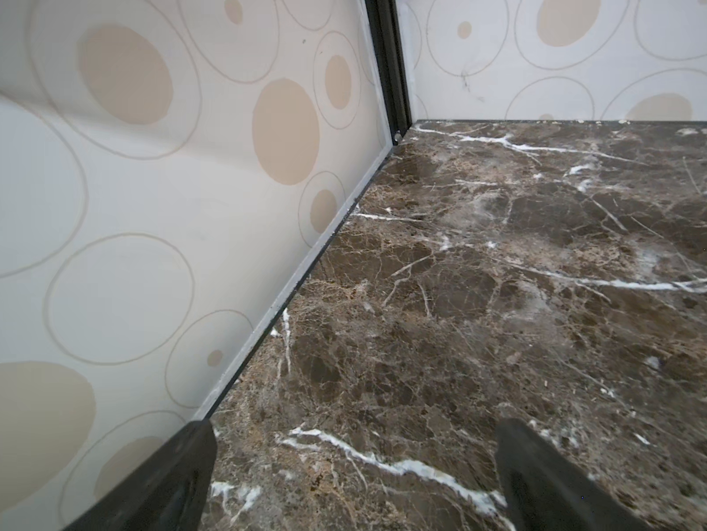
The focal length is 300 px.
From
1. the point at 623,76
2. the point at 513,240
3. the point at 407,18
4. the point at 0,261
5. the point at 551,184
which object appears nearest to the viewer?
the point at 0,261

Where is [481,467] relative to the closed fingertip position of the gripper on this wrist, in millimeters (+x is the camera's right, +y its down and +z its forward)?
(83, 72, 97)

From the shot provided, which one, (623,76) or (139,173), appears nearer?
(139,173)

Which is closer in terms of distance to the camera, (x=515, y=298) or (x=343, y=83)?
(x=515, y=298)

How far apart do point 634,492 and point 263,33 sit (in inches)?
17.07

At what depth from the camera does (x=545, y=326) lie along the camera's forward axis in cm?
23.3

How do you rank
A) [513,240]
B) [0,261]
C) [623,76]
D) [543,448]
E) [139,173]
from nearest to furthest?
[543,448]
[0,261]
[139,173]
[513,240]
[623,76]

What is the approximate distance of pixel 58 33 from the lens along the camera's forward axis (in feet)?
0.601

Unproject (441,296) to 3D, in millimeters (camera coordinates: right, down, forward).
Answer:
(81, 27, 274)

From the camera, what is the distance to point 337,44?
1.237 feet

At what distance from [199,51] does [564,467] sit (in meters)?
0.332

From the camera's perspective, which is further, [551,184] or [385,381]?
[551,184]

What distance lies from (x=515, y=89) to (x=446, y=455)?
428 millimetres

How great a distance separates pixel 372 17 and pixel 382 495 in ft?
1.644

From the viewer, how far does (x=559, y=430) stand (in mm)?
192

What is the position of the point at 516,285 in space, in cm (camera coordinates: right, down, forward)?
(14.2, 1.6, 25.9)

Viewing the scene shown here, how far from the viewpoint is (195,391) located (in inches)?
12.08

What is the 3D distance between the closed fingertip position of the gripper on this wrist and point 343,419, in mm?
153

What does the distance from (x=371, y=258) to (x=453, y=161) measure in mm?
170

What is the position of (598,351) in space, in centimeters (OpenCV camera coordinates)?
(17.4, 5.7, 21.2)

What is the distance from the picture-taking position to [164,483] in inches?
2.84

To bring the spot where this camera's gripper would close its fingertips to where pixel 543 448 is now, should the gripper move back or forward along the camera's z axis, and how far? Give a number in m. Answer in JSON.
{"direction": "back", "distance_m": 0.019}

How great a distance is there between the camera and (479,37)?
38.6 cm

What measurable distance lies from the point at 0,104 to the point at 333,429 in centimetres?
28.6

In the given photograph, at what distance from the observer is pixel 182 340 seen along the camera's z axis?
0.288 meters

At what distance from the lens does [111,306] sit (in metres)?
0.237

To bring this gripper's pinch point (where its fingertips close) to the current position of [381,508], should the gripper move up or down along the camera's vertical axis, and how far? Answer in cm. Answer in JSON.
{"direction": "down", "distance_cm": 9.9}
